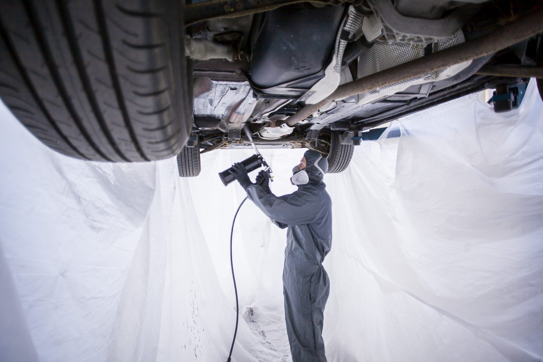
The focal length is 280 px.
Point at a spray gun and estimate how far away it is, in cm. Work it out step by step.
Location: (247, 163)
Edge pixels: (225, 185), (259, 152)
Span in pixels = √((259 − 225)² + (185 − 152)²) = 47 px
Physical span ≈ 37.7 cm
Distance from the camera = focal length × physical span / span in pixels = 280 × 37.7 / 47 = 224.6 cm
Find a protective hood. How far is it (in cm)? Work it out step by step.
Location: (315, 166)
Edge pixels: (312, 150), (317, 182)
Span in pixels = √((317 − 312)² + (182 − 150)²) = 32 px
Physical span ≈ 27.6 cm
Distance from the camera = focal length × physical span / span in pixels = 280 × 27.6 / 32 = 241.5 cm
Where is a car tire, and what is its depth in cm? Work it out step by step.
Location: (339, 155)
Edge pixels: (337, 172), (339, 133)
Span in pixels = √((339 − 337)² + (172 − 133)²) = 39 px
Physical span ≈ 32.4 cm
Distance from the camera = focal length × physical span / span in pixels = 280 × 32.4 / 39 = 232.6 cm
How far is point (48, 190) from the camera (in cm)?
100.0
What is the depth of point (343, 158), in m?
2.335
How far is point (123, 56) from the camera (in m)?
0.706
